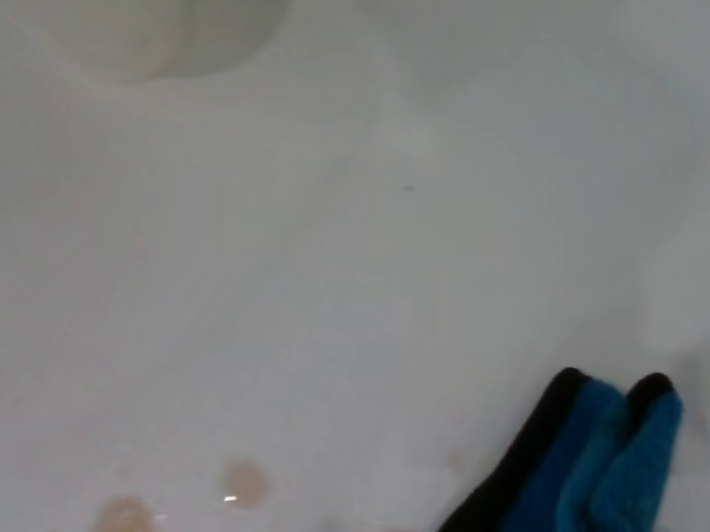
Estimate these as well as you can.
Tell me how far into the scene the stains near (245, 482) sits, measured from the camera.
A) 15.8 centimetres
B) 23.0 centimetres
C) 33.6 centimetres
B) 23.0 centimetres
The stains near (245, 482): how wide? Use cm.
1.4 centimetres
